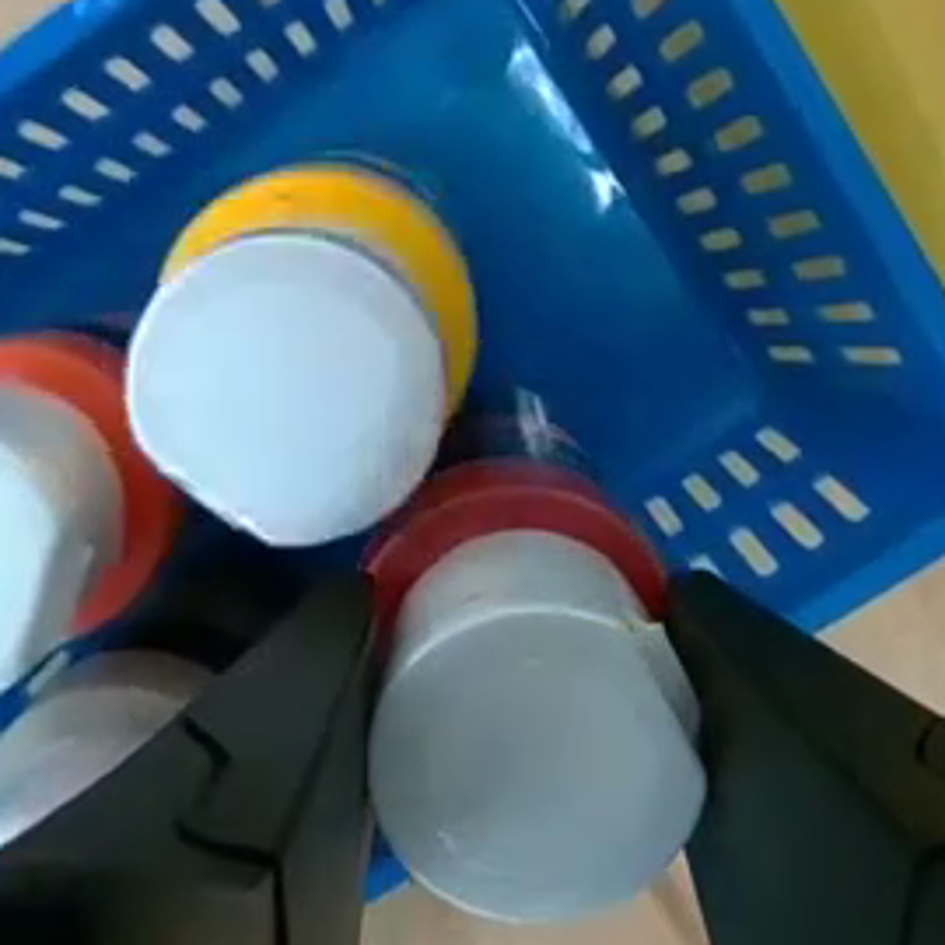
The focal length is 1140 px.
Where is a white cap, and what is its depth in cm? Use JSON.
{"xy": [288, 369], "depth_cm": 9.4}
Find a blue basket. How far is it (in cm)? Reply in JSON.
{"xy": [460, 1], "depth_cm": 18.3}
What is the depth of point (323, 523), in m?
0.097
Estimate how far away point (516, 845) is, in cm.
8.9
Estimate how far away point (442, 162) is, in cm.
18.8
